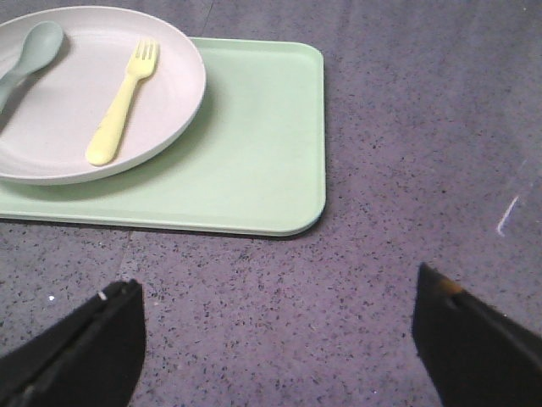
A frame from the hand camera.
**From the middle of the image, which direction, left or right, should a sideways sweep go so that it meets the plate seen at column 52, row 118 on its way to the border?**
Left

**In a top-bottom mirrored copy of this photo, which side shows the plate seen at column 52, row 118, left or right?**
Left

